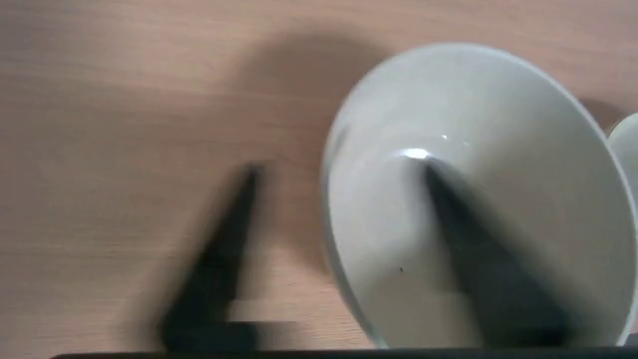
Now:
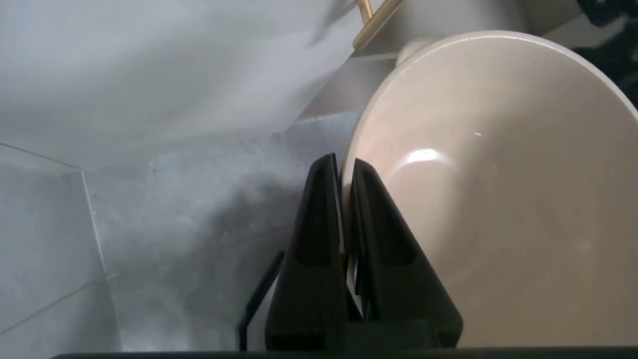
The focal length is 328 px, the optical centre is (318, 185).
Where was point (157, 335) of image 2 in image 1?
out of view
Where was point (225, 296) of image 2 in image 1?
out of view
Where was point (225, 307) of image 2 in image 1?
out of view
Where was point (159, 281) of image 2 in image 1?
out of view
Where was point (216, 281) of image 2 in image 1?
out of view
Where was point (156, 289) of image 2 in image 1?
out of view
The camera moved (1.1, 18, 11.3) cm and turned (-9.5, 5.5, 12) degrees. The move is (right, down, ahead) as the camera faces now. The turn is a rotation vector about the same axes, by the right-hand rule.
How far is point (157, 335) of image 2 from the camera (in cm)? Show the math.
Same point in image 1: out of view, so can't triangulate
Estimated depth: about 69.7 cm
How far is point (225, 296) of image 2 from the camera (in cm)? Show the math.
Same point in image 1: out of view, so can't triangulate
Estimated depth: about 74.7 cm
